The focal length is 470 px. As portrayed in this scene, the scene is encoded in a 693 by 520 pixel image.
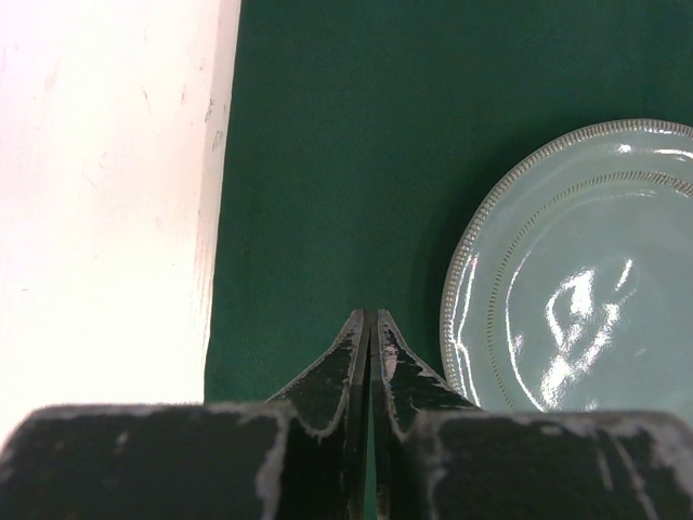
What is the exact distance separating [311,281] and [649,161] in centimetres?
19.6

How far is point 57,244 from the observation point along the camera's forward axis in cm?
25.1

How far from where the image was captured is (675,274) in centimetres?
25.6

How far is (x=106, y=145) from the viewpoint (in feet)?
0.822

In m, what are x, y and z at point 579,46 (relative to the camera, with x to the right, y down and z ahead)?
(0.132, -0.121, 0.255)

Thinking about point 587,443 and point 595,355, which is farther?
point 595,355

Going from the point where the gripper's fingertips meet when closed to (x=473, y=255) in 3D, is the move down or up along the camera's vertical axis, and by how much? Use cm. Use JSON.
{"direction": "up", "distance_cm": 2.2}

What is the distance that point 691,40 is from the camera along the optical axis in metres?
0.258

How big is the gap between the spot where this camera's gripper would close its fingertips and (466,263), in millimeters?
108

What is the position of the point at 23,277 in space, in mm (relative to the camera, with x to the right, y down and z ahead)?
(-166, 9, 250)

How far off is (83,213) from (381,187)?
0.156 metres

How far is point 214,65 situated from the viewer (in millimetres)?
252

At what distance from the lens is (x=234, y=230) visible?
248 mm

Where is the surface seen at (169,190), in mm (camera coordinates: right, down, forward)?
(-93, -37, 252)

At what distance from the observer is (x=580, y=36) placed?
0.256 meters

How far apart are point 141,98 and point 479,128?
0.180m

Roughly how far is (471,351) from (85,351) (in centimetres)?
20.3

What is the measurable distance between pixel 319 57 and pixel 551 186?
141 millimetres

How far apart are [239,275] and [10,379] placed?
0.130 meters

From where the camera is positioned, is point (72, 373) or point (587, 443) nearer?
point (587, 443)

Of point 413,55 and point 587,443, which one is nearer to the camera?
point 587,443

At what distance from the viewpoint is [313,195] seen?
0.250m

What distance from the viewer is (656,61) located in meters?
0.257

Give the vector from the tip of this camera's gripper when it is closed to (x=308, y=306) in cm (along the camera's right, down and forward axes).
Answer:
(-2.8, 0.5, 10.3)

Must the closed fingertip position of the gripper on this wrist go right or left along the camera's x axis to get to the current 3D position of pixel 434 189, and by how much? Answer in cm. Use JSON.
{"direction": "right", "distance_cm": 4.1}
